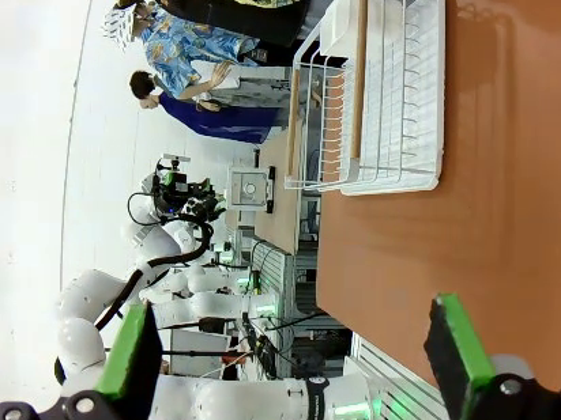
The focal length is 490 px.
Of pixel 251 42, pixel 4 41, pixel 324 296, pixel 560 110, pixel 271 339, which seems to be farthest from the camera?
pixel 4 41

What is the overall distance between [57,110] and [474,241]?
4.66 m

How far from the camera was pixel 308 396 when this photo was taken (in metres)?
1.07

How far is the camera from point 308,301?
2.49 m

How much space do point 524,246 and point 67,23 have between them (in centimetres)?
500.8

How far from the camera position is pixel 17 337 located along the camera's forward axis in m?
4.17

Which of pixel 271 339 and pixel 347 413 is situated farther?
pixel 271 339

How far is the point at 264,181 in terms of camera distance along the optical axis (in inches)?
105.63

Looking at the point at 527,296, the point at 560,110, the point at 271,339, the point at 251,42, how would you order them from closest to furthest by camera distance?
the point at 560,110, the point at 527,296, the point at 271,339, the point at 251,42

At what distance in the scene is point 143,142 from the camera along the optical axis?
4.79 metres

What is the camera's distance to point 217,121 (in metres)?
4.62

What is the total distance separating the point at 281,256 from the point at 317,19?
1.09 m

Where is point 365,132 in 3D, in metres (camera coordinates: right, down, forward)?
(0.173, -0.158, 0.984)

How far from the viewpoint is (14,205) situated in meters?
4.25

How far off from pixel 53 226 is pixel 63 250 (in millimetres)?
253

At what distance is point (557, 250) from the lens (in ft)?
1.48

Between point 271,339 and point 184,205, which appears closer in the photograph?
point 184,205

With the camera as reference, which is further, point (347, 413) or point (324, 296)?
point (324, 296)

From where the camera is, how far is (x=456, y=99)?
655 millimetres

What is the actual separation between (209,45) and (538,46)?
82.01 inches

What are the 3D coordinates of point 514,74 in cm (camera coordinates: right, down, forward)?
(27.9, -16.1, 52.7)

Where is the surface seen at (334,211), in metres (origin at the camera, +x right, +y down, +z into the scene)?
(0.127, 0.004, 1.159)

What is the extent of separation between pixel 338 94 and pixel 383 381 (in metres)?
0.70
